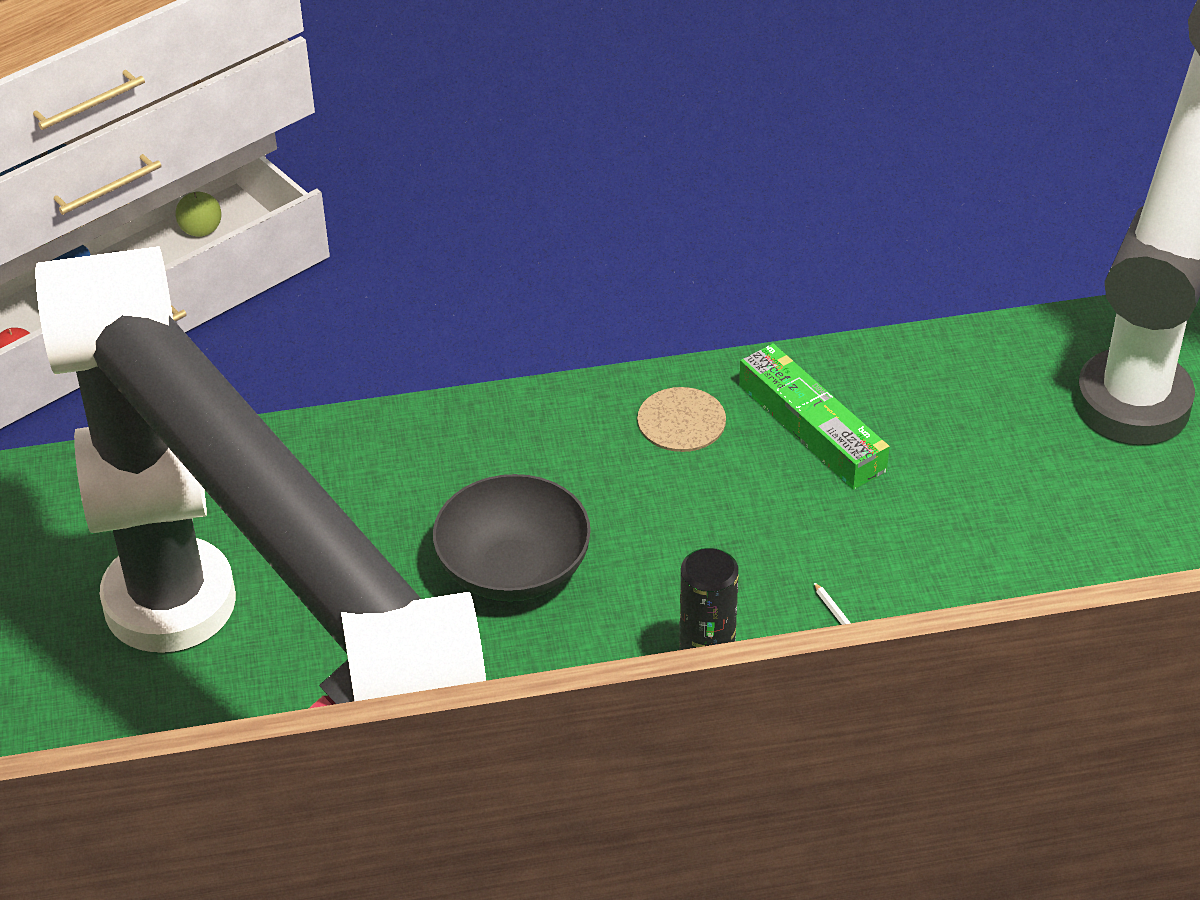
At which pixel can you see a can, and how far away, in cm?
[708,598], 209.2 cm

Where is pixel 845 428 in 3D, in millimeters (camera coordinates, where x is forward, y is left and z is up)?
(2358, -252, 22)

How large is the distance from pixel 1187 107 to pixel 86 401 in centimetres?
104.0

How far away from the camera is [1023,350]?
2494 mm

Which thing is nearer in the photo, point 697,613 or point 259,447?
point 259,447

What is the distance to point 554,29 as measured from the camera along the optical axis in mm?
4077

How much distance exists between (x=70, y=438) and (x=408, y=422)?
110.4 centimetres

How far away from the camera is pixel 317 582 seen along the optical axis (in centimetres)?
186.4

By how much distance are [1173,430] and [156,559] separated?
3.429 ft

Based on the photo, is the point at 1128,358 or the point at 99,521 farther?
the point at 1128,358

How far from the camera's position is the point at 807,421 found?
7.770ft

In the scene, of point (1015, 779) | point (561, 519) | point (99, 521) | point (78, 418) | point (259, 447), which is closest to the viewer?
point (1015, 779)

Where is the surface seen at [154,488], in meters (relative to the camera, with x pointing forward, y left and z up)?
(2.077, 0.403, -0.035)

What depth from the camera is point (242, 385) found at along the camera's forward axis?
3445 mm

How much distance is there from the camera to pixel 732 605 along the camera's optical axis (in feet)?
6.938

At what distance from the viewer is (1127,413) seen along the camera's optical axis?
2.374 meters

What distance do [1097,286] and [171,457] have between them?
1.916m

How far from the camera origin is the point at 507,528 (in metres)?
2.310

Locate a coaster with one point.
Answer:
(681,419)
